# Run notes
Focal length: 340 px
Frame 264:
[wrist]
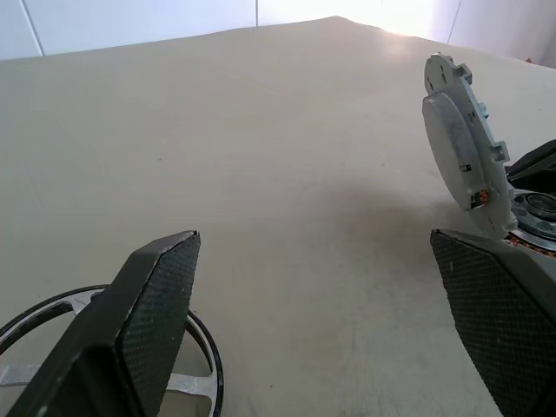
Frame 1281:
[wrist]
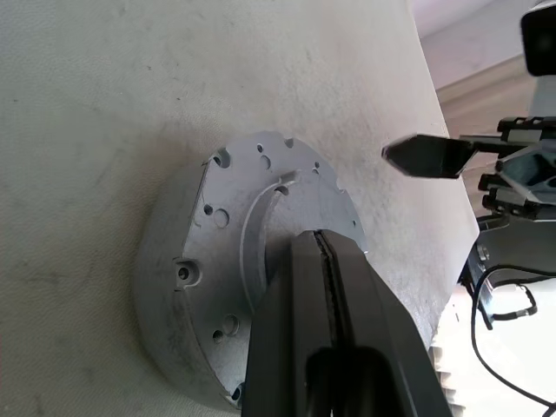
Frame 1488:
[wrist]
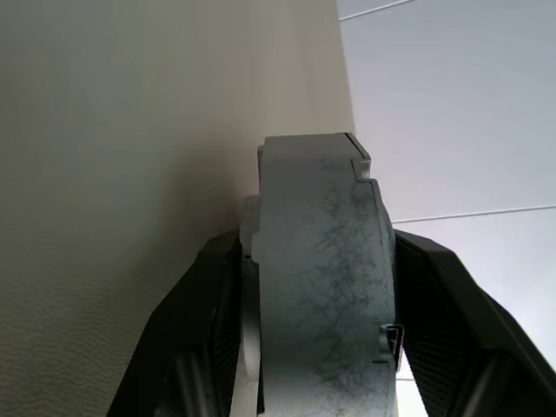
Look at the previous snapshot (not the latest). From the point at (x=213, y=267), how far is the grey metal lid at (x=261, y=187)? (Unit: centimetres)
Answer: 3 centimetres.
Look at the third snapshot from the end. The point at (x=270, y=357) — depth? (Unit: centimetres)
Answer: 15 centimetres.
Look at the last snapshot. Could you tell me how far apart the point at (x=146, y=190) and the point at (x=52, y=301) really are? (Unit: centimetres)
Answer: 3 centimetres.
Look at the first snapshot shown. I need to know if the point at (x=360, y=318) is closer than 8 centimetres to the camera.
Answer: No.
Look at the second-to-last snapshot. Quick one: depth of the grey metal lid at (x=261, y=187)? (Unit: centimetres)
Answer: 11 centimetres.
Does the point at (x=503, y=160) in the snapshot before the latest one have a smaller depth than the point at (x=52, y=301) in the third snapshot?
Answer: No.
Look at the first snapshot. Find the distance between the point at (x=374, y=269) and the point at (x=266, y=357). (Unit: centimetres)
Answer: 8 centimetres.
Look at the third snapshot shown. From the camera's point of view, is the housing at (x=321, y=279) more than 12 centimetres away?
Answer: No.
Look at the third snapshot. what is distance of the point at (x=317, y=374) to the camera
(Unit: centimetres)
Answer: 7 centimetres.
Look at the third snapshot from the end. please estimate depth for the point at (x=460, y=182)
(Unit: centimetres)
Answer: 16 centimetres.
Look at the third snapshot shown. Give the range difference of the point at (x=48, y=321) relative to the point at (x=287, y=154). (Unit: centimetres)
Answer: -3 centimetres.
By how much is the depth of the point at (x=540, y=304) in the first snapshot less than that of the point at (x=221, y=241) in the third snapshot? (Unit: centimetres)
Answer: 3 centimetres.
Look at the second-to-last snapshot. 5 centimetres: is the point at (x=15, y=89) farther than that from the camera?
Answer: Yes.
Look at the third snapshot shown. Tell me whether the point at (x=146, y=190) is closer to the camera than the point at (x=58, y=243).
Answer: No.
